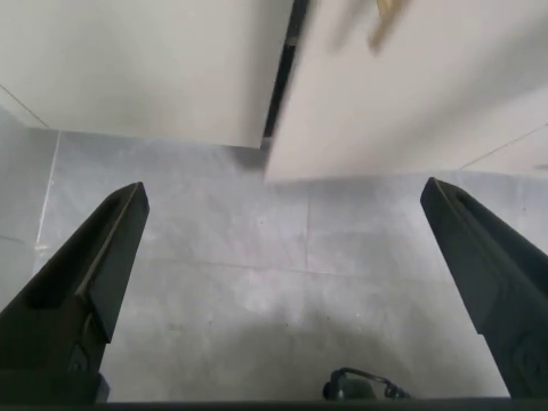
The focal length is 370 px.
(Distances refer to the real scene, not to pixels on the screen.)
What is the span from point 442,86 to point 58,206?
2.353 feet

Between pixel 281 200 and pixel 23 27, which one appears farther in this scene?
pixel 281 200

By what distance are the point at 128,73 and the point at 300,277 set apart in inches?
19.78

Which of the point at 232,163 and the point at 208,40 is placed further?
the point at 232,163

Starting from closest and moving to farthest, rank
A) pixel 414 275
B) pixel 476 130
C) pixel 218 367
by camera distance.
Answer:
pixel 476 130 < pixel 218 367 < pixel 414 275

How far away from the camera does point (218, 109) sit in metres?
0.528

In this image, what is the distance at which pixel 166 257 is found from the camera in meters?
0.737

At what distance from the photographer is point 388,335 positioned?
749 millimetres

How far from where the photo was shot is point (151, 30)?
0.371 meters

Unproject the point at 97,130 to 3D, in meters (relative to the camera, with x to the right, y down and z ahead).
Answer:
(-0.309, -0.130, 0.623)

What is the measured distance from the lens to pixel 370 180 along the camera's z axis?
831mm

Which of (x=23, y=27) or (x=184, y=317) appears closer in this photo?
(x=23, y=27)

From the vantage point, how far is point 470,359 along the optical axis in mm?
757

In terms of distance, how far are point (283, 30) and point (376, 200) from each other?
1.748 ft

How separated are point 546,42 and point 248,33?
11.18 inches

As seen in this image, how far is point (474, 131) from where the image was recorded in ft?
1.753

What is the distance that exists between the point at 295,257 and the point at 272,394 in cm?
27.0

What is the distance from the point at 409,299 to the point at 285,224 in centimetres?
30.4

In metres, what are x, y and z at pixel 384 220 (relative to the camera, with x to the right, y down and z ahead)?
(0.239, 0.036, 0.815)

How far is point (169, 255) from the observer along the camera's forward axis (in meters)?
0.739

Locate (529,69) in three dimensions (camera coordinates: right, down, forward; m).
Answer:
(0.265, -0.142, 0.388)

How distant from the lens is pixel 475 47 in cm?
35.4

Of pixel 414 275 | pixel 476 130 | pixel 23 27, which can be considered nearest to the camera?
pixel 23 27
